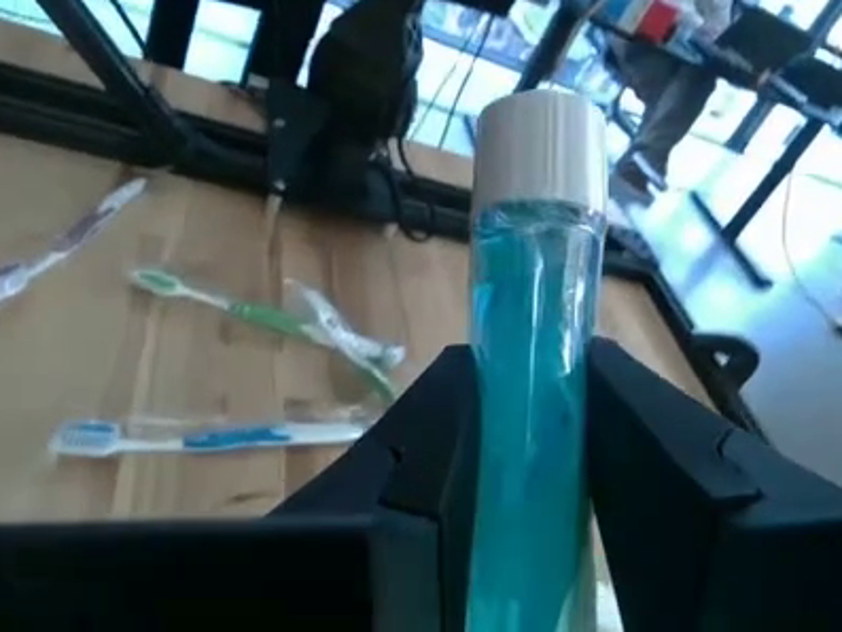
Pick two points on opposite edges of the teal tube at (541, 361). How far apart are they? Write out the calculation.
Real span ~ 1.5 cm
Edge pixels: (476, 359), (584, 363)
Span in pixels = sqrt((584 - 476)**2 + (363 - 359)**2) = 108 px
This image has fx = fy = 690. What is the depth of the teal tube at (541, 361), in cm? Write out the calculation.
Distance from the camera = focal length * real span / span in pixels = 690 * 1.5 / 108 = 9.6 cm
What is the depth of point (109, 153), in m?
0.536
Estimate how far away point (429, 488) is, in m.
0.062
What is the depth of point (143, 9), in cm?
84.0
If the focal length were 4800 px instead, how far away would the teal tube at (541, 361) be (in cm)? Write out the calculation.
Distance from the camera = focal length * real span / span in pixels = 4800 * 1.5 / 108 = 66.7 cm
